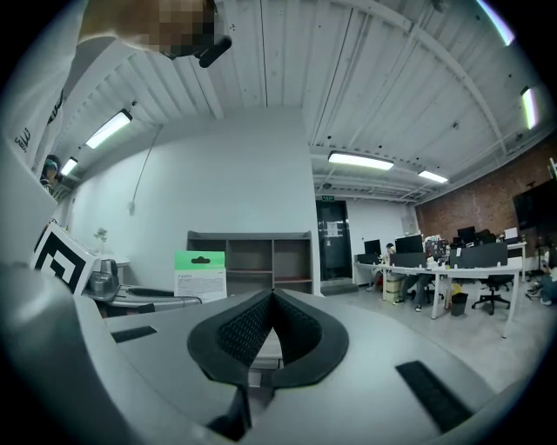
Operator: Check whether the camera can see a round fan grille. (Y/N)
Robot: N
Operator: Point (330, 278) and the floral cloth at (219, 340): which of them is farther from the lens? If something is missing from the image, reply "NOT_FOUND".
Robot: NOT_FOUND
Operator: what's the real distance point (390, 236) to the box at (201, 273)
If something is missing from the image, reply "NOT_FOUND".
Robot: That's roughly 4.789 metres.
